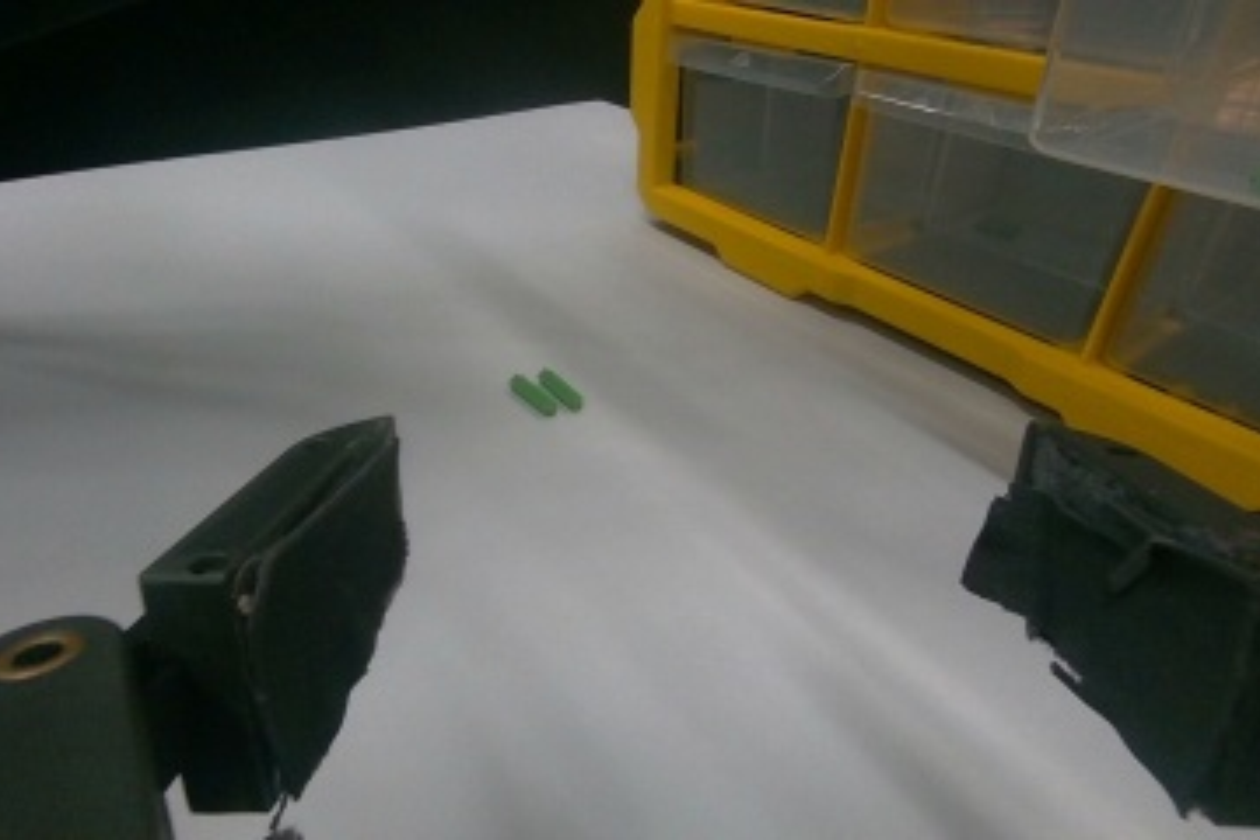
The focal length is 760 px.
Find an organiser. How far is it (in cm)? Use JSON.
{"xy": [988, 222], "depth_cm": 29.1}
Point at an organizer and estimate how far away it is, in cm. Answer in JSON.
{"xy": [1114, 288], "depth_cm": 25.7}
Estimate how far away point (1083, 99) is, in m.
0.159
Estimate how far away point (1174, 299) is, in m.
0.247
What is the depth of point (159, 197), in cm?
48.7
